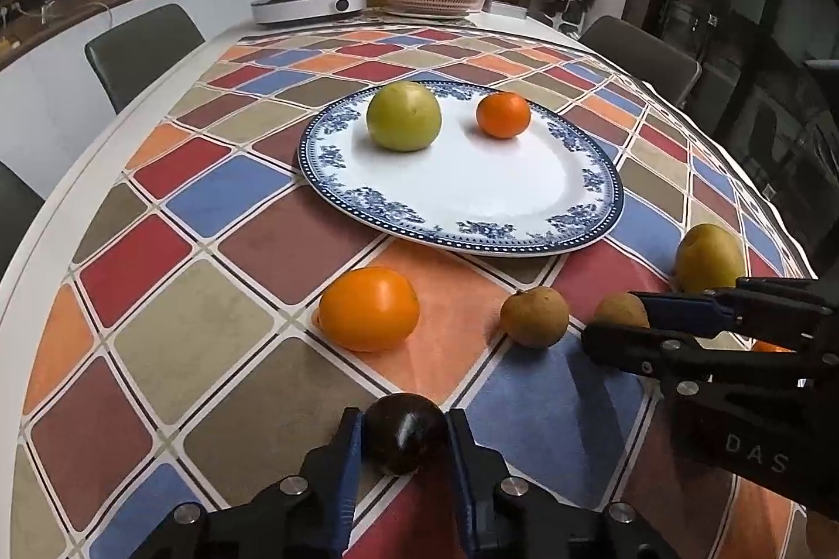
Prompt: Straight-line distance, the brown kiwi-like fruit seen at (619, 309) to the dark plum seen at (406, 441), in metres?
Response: About 0.106 m.

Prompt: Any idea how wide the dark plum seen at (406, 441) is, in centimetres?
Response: About 2.7 cm.

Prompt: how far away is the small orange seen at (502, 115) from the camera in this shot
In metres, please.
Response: About 0.215 m.

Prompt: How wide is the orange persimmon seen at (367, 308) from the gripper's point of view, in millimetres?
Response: About 36 mm.

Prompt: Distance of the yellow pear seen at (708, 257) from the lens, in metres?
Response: About 0.140 m.

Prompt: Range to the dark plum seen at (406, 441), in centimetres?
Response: About 10.3 cm.

